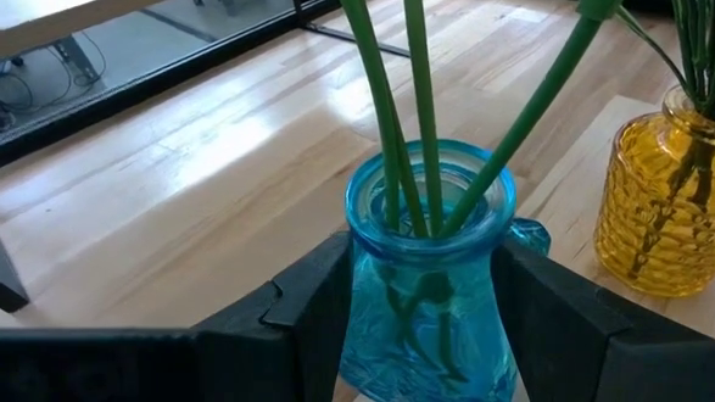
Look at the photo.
Query: What distance is the blue vase at <426, 353> from the robot's fingertips?
a. 30 millimetres
b. 61 millimetres
Result: a
Query: What distance is the yellow vase at <691, 190> from the robot's fingertips?
a. 84 millimetres
b. 134 millimetres
Result: b
